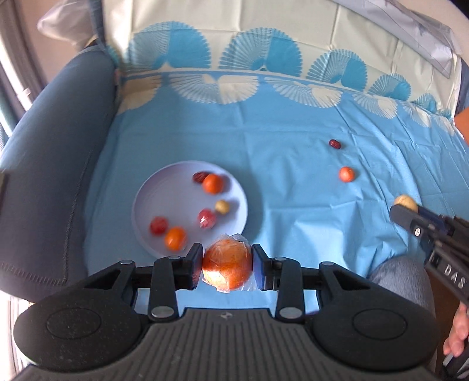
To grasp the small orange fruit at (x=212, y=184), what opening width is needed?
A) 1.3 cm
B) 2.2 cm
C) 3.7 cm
C
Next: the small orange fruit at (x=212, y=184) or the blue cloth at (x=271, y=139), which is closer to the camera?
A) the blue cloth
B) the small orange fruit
B
